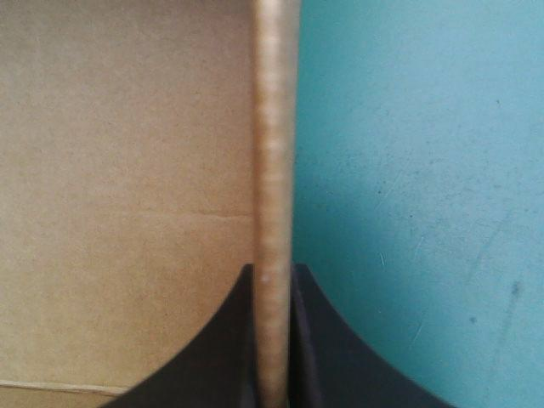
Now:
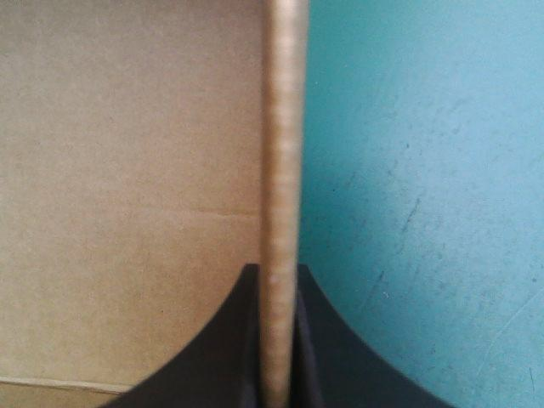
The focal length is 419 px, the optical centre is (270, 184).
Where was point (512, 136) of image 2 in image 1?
[356, 96]
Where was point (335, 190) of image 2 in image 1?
hidden
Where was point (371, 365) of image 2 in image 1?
on the gripper
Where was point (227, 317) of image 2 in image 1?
on the gripper
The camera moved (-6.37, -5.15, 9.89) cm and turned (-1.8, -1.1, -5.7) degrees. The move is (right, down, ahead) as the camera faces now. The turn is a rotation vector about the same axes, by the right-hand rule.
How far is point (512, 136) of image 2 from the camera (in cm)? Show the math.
Same point in image 1: (356, 96)
Lens distortion: small
Without the rotation = (356, 96) rotated by (1.8, 1.1, 5.7) degrees = (374, 91)
Parallax in x = 374 - 512 = -138 px
Pixels from centre = 374 - 270 = 104 px
Depth = (focal length × move right - pixels from centre × move ahead) / parallax = (419 × (-6.37) - 104 × 9.89) / (-138) = (-2669.03 - 1028.56) / (-138) = -3697.59 / (-138) = 26.8 cm
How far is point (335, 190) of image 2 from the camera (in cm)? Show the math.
Same point in image 1: hidden, so can't triangulate
Depth ≈ 30.0 cm
